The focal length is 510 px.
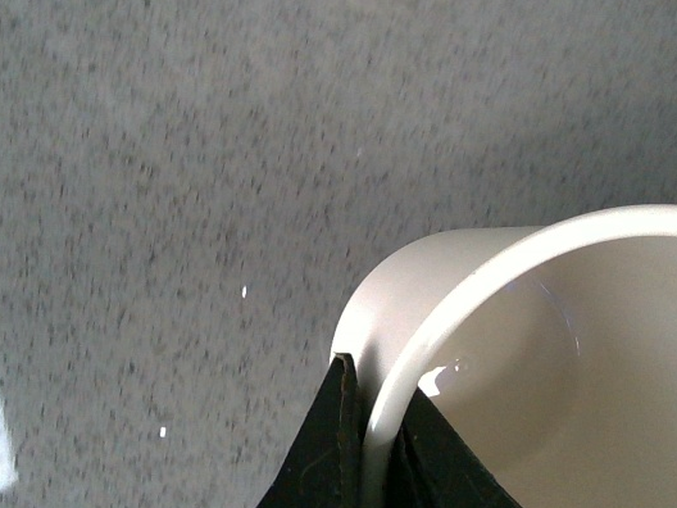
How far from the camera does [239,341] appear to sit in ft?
0.764

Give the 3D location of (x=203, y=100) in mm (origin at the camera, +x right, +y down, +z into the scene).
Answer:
(-66, -75, 248)

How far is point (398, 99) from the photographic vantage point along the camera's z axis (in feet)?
0.830

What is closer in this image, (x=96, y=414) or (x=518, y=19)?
(x=96, y=414)

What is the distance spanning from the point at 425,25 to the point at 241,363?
0.619ft

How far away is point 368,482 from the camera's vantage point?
0.256 ft

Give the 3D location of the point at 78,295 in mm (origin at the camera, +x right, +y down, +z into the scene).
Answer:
(-121, 19, 231)

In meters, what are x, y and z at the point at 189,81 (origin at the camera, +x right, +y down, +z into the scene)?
(-0.073, -0.085, 0.249)

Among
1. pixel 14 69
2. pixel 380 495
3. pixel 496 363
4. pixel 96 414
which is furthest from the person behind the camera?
pixel 14 69

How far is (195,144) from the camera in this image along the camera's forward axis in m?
0.244

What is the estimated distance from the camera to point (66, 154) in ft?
0.789

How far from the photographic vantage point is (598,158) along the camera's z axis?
25.6 cm

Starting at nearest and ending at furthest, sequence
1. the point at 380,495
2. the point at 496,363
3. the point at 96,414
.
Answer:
the point at 380,495
the point at 496,363
the point at 96,414

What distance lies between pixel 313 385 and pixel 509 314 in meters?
0.100

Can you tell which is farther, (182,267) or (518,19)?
(518,19)

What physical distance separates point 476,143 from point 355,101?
0.062 metres

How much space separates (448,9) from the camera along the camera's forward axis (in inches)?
10.30

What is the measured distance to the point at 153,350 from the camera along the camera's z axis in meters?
0.230

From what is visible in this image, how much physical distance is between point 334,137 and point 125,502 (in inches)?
7.61

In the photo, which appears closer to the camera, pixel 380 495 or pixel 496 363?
pixel 380 495

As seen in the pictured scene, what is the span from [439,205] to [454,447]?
18.3cm

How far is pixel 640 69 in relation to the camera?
0.866ft

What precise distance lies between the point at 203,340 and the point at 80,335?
0.057 m
